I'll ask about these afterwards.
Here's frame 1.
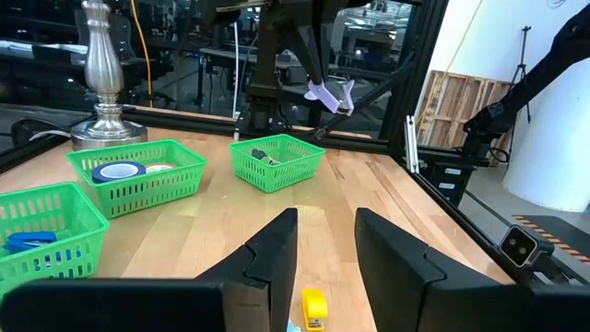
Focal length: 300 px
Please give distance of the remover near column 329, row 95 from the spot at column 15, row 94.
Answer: around 13.2 ft
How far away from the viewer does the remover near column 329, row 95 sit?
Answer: around 1.0 ft
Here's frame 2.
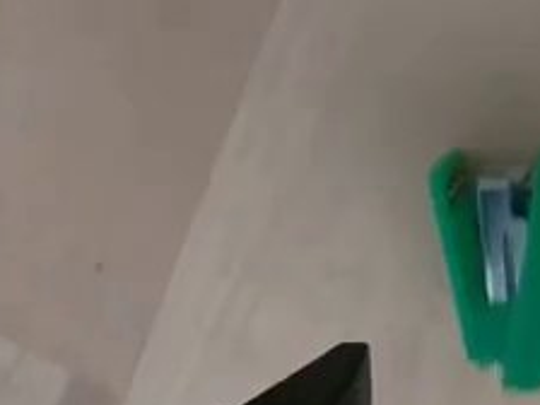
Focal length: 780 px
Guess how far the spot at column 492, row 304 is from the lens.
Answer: around 0.4 ft
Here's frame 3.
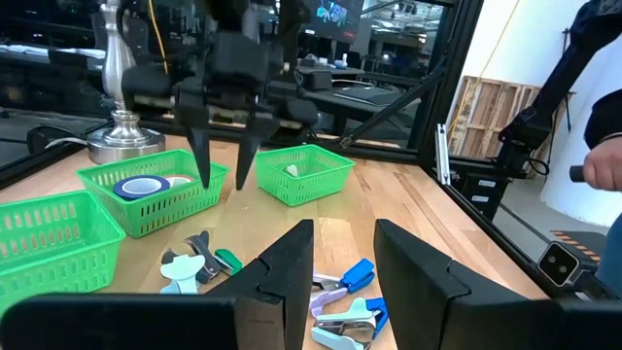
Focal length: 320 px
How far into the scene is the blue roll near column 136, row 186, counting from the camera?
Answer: around 1.3 ft
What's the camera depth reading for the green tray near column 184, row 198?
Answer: around 1.4 ft
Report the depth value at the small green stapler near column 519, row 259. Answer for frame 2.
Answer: around 0.4 ft
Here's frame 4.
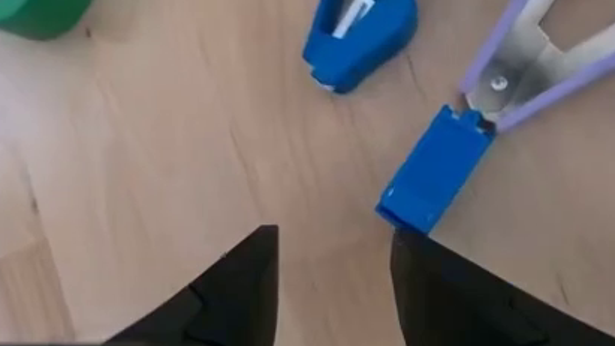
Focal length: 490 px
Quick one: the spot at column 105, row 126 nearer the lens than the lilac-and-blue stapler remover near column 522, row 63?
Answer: nope
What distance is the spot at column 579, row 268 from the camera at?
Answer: around 0.5 ft
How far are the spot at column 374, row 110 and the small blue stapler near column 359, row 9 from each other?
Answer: around 0.1 ft
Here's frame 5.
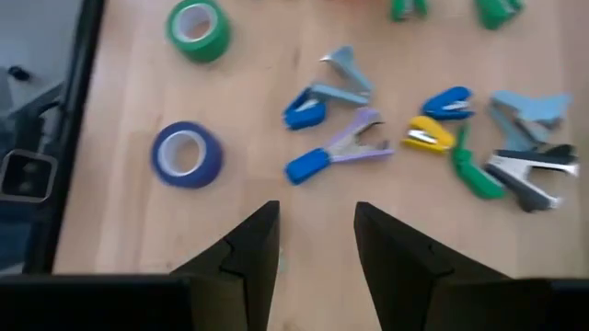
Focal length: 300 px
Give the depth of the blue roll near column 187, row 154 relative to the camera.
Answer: around 1.0 ft
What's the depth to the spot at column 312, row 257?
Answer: around 0.9 ft
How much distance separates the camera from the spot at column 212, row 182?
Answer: around 0.9 ft
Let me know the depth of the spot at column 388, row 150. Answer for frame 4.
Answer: around 0.5 ft
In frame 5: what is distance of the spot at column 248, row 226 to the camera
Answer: around 0.3 ft
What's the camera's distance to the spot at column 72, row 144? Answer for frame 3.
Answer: around 1.8 ft
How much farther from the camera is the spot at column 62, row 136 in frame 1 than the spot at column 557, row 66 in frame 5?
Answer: 0.9 ft
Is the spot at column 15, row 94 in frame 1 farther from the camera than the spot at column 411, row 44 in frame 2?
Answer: yep
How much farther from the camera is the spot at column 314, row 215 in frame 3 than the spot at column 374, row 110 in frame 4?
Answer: 1.1 ft
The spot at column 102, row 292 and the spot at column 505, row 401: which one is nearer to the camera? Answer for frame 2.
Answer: the spot at column 505, row 401
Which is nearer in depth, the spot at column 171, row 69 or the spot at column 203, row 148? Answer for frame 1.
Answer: the spot at column 203, row 148
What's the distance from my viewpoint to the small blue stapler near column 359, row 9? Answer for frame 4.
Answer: around 0.5 ft
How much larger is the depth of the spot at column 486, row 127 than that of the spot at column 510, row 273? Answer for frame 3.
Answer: around 9.6 ft
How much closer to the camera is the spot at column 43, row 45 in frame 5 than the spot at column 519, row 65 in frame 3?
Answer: 8.8 ft
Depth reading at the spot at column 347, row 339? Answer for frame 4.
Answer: around 0.5 ft
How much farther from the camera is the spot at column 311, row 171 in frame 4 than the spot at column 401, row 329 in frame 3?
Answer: 0.3 ft
